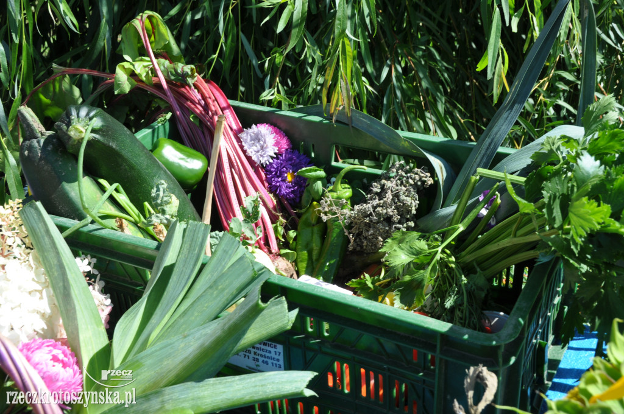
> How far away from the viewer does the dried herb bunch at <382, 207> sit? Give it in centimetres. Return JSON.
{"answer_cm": 116.5}
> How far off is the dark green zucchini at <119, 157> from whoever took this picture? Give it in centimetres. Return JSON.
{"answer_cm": 118.4}
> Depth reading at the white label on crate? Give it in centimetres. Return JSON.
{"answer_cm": 102.6}
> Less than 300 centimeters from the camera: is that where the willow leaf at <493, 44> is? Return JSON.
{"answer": true}
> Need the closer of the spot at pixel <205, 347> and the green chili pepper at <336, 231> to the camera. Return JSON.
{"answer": "spot at pixel <205, 347>"}
